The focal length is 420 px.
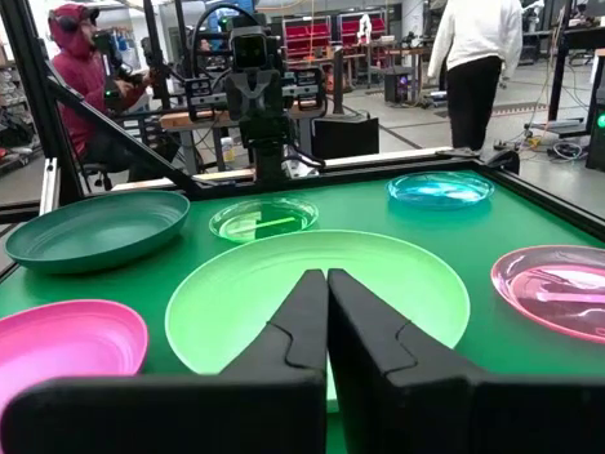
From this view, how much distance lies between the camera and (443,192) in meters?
0.630

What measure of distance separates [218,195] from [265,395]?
70.9 centimetres

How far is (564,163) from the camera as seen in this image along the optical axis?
3365mm

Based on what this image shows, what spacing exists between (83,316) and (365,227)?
0.352 meters

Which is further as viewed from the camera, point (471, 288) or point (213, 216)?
point (213, 216)

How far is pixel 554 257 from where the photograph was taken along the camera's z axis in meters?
0.427

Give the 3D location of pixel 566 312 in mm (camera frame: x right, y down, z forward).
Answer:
(222, 72, 363)

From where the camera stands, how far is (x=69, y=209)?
0.633m

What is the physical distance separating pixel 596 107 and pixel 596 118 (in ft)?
0.246

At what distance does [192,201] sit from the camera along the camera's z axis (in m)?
0.718

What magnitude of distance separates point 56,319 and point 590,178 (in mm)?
3496

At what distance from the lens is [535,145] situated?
12.184 feet

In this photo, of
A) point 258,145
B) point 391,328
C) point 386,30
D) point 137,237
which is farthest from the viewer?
point 386,30

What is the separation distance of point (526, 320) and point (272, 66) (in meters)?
0.425

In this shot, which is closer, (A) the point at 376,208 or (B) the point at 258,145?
(A) the point at 376,208

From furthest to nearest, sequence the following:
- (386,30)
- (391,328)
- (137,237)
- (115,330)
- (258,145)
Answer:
(386,30), (258,145), (137,237), (115,330), (391,328)

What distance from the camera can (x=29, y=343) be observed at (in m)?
0.363

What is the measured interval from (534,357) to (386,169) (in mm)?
477

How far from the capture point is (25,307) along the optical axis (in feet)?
1.453

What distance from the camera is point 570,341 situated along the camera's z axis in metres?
0.334

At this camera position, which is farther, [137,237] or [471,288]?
[137,237]

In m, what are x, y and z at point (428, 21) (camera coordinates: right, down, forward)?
(1.480, -2.419, 4.987)

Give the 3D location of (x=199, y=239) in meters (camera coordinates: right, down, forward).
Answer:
(-0.142, 0.017, 0.570)
